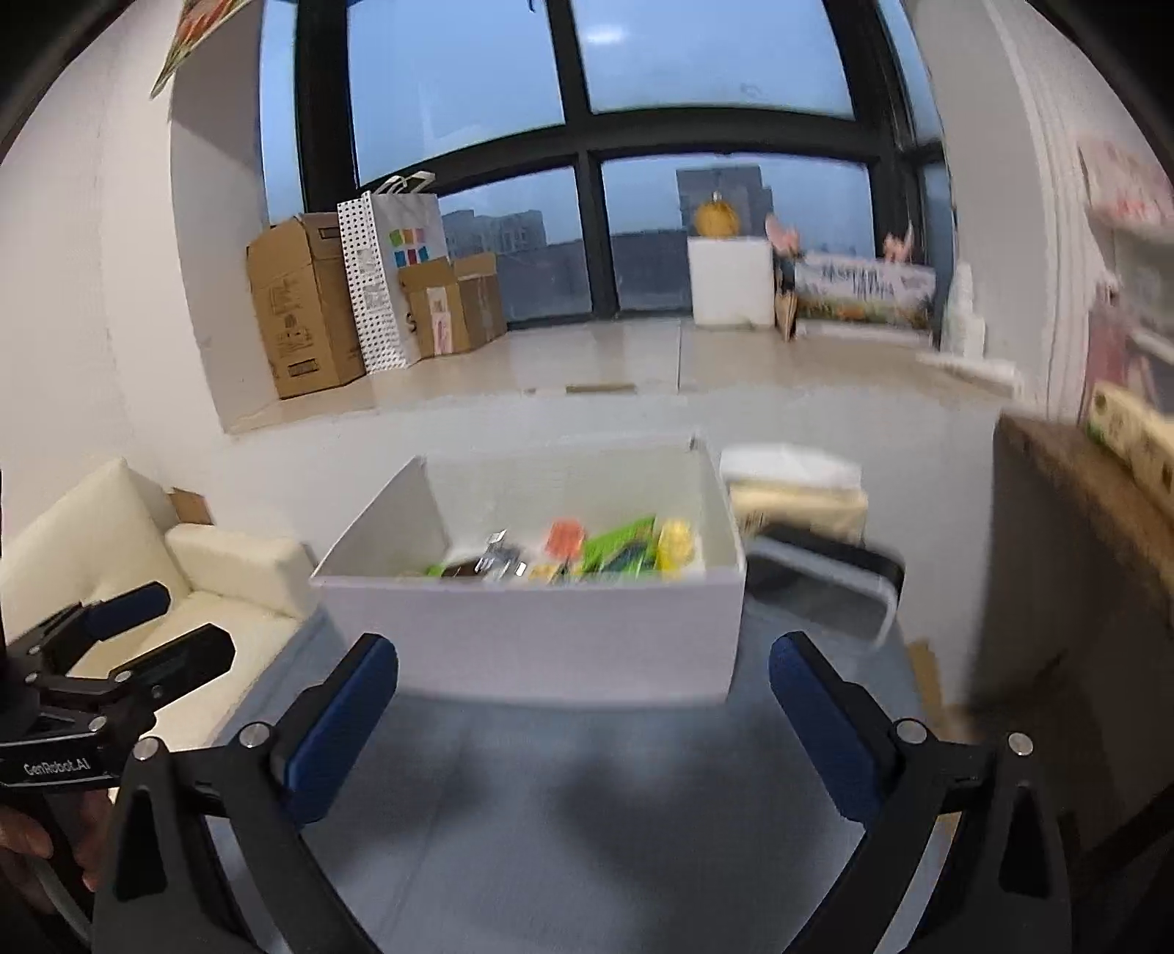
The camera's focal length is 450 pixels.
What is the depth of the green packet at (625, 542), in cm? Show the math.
True size ~ 7.2 cm
Edges: (581, 560), (653, 532)
Size in the image = sqrt((653 - 581)**2 + (560 - 532)**2) = 77 px
Distance = focal length * true size / size in the image = 450 * 7.2 / 77 = 42.1 cm
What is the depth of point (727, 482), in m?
0.38
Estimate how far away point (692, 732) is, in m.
0.27
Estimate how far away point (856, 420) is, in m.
0.47
